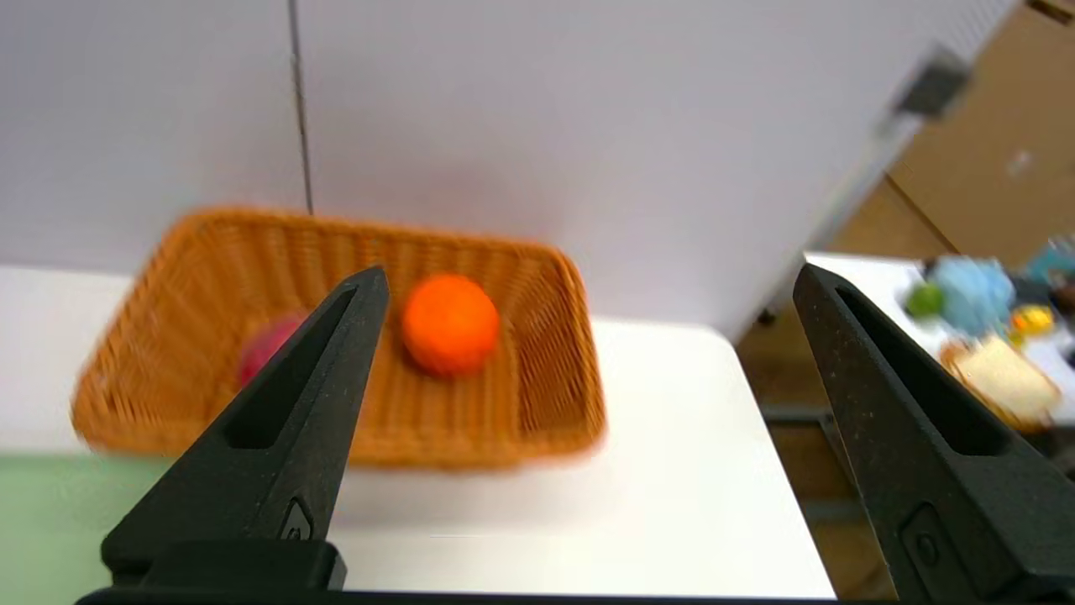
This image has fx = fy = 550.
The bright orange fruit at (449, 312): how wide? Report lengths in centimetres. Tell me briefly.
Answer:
roughly 7.0 cm
